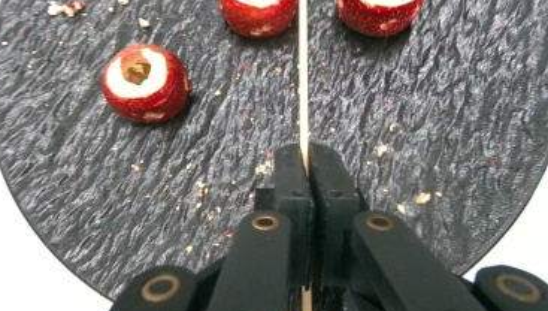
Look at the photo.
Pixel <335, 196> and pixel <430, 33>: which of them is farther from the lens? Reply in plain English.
The more distant is pixel <430, 33>.

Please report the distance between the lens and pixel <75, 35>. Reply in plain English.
Somewhere near 12.9 centimetres.

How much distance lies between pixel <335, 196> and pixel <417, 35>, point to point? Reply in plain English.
Looks like 8.6 centimetres.

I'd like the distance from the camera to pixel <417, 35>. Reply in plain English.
12.6 centimetres from the camera.

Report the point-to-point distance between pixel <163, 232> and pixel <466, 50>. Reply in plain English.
Best guess: 12.9 centimetres.

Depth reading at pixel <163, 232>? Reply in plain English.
Roughly 11.1 centimetres from the viewpoint.

